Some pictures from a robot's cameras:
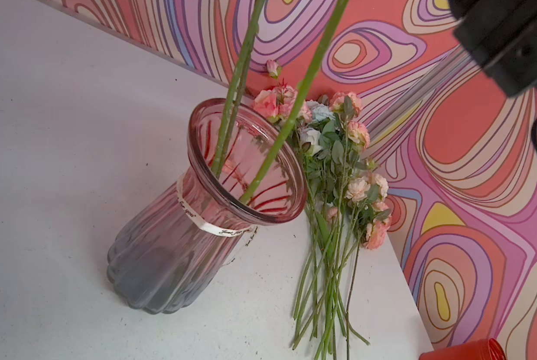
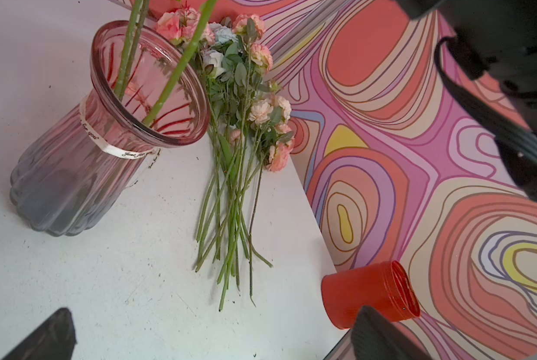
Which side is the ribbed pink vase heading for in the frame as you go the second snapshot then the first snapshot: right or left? Right
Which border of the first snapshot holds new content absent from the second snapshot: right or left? Left
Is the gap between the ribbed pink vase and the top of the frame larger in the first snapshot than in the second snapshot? Yes
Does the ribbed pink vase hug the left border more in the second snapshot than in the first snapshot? Yes
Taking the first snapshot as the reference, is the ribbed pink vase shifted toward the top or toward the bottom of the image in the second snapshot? Toward the top
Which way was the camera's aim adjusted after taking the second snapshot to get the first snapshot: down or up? Up
